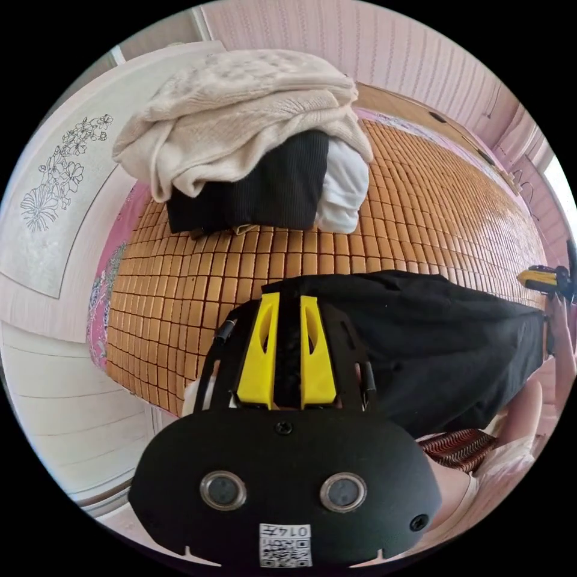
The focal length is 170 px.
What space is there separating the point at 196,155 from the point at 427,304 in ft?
0.996

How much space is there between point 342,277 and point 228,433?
0.200 m

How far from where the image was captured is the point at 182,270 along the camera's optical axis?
0.235 metres

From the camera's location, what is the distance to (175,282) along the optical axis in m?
0.231

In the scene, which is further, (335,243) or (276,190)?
(335,243)

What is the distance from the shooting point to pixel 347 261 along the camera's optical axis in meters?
0.216

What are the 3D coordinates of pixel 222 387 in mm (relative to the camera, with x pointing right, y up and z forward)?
(-29, -39, 61)

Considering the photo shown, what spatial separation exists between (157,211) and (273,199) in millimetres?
328

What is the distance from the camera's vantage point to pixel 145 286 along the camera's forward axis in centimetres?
23.2

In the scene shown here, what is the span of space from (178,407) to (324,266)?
0.293 metres

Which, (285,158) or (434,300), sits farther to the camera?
(434,300)

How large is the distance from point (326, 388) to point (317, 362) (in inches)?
0.54

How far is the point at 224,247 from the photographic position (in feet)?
0.760

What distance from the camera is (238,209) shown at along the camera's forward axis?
12.9 centimetres

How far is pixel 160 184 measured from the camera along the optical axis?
0.339 ft

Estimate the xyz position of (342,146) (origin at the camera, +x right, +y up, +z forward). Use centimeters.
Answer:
(4.8, 14.0, 11.8)

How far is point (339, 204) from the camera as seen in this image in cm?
14.9

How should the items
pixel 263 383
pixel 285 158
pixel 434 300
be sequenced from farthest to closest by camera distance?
pixel 434 300, pixel 285 158, pixel 263 383

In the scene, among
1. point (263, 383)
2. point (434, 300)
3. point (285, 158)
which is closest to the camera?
point (263, 383)

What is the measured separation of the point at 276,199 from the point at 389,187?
262 millimetres

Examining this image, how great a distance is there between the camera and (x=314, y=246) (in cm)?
22.4

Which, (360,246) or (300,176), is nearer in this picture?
(300,176)

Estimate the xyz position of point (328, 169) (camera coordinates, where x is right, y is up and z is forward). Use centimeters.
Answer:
(3.5, 11.5, 13.0)
